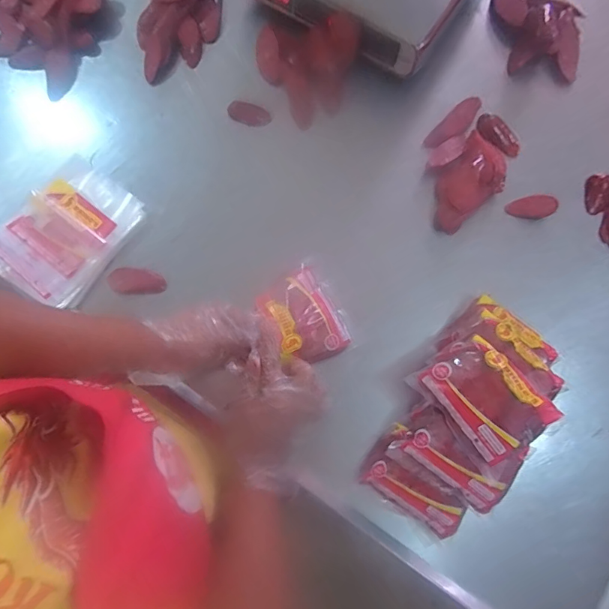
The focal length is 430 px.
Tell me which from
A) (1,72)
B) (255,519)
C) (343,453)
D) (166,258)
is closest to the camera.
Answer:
(255,519)

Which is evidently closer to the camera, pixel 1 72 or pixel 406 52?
pixel 406 52

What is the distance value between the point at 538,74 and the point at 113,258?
73.1cm

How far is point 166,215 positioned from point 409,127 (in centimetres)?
40.4

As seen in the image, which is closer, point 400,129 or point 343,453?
point 343,453

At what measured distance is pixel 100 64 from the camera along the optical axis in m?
0.740

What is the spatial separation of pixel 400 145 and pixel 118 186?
44.5cm

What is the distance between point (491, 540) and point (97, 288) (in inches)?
25.35

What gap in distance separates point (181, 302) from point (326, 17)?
19.07 inches

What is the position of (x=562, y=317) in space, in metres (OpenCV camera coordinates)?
(0.372, 0.019, 0.623)

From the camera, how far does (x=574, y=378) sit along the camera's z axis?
0.601 meters

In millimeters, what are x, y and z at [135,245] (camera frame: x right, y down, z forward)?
(-257, -89, 654)

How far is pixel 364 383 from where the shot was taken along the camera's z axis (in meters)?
0.612

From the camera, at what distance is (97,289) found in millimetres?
634

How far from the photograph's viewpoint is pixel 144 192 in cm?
67.1

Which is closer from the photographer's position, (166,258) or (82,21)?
(166,258)

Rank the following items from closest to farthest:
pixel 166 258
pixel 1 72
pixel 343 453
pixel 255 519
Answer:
pixel 255 519, pixel 343 453, pixel 166 258, pixel 1 72

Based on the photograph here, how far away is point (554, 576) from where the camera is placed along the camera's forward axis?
54.2 centimetres

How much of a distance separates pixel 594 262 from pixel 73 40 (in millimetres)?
912

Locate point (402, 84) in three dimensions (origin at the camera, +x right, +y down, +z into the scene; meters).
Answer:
(0.154, -0.347, 0.681)

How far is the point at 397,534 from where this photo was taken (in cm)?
57.7

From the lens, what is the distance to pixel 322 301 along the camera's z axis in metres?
0.618

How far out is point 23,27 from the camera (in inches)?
28.31
